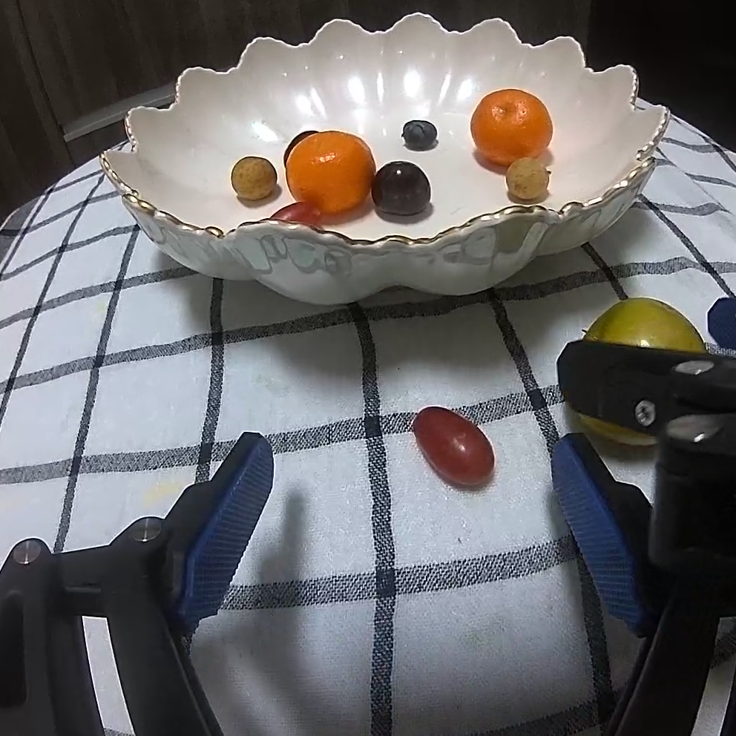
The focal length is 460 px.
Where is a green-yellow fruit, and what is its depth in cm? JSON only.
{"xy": [641, 321], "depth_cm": 12.2}
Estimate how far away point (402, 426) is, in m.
0.152
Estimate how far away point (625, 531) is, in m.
0.071
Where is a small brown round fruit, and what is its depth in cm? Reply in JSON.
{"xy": [254, 177], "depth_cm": 22.0}
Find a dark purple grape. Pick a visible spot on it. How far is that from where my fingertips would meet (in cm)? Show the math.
Where the fingertips would meet: at (409, 439), depth ≈ 13.1 cm
Dark purple grape: at (398, 188), depth ≈ 20.5 cm
Forward = object depth - fingertip depth = 20.5 - 13.1 = 7.4 cm
Right of the fingertips ≈ -0.5 cm
Down from the fingertips ≈ -9.6 cm
Distance = √(forward² + right² + down²) = √(7.4² + (-0.5)² + (-9.6)²) = 12.1 cm
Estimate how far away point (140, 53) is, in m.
0.547
